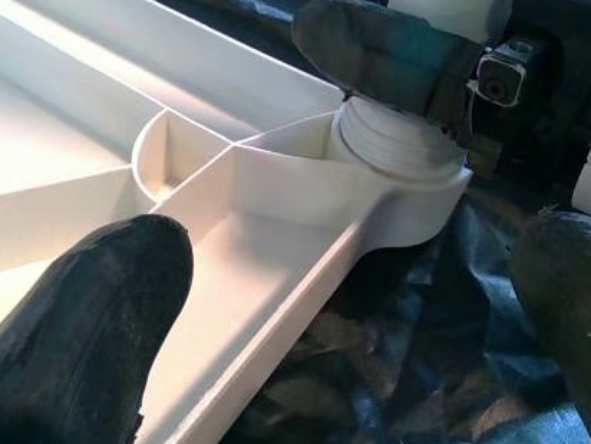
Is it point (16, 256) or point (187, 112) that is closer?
point (16, 256)

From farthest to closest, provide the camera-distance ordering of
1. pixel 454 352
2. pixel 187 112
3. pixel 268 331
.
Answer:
pixel 187 112, pixel 454 352, pixel 268 331

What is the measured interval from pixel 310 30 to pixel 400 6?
0.027m

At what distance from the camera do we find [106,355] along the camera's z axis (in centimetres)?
6.9

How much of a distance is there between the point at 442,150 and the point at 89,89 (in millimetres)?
131

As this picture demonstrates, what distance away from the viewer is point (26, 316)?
6.5cm

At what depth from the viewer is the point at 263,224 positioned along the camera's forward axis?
0.656ft

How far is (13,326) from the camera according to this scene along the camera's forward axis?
6.4 centimetres

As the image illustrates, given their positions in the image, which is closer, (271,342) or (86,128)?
(271,342)

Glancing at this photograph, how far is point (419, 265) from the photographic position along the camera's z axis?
207 mm

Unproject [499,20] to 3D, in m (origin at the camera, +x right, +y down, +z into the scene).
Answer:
(0.057, -0.055, 0.157)

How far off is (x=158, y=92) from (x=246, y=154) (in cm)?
6.7

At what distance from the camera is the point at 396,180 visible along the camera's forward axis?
19.5 centimetres

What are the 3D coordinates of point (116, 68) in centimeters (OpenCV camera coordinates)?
(-7.5, -6.5, 24.4)

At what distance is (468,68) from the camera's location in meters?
0.147

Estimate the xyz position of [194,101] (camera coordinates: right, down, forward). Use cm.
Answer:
(-4.1, -5.0, 24.2)

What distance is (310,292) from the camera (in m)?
0.165

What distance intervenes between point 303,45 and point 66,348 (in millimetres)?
133

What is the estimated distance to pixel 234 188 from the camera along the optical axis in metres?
0.199

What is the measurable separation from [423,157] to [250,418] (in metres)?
0.096

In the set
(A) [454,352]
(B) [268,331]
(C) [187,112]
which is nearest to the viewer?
(B) [268,331]

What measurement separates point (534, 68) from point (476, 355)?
0.093 metres

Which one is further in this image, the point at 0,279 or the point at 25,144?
the point at 25,144
